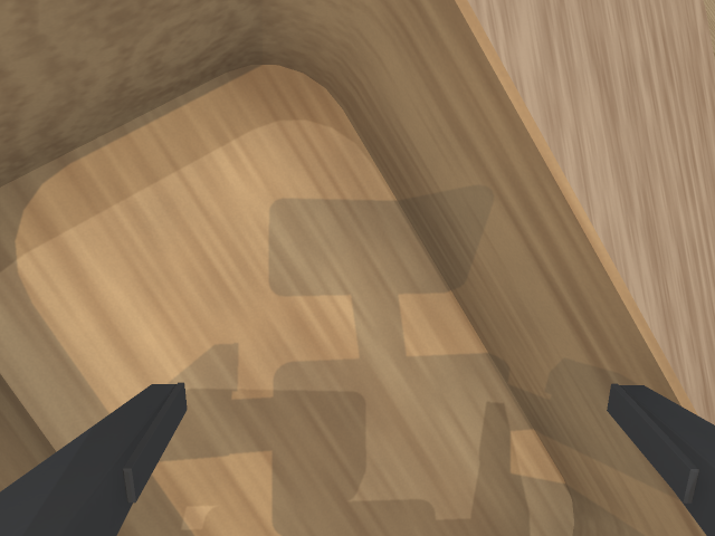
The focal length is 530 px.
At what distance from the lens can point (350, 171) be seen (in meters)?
0.184

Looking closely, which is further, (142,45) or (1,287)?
(1,287)

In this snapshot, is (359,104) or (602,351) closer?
(602,351)

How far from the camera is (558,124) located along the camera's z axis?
0.210 m

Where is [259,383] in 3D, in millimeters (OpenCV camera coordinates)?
(-32, 38, 174)

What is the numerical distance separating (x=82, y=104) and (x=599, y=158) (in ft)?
0.611

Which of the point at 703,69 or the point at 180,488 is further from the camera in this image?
the point at 703,69

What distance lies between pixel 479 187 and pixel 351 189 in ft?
0.194

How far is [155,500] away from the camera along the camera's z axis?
0.164 metres

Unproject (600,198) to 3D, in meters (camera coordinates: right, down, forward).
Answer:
(0.098, -0.028, 0.214)

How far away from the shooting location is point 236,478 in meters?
0.171

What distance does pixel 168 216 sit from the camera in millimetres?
168

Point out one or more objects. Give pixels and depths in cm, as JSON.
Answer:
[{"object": "bin", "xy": [312, 274], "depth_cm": 18.0}]

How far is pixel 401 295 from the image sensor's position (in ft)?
0.615

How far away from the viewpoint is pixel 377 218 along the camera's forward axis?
0.611ft

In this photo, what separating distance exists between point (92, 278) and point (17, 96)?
0.061 m

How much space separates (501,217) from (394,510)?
0.365 ft

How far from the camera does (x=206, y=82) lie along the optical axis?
173 mm
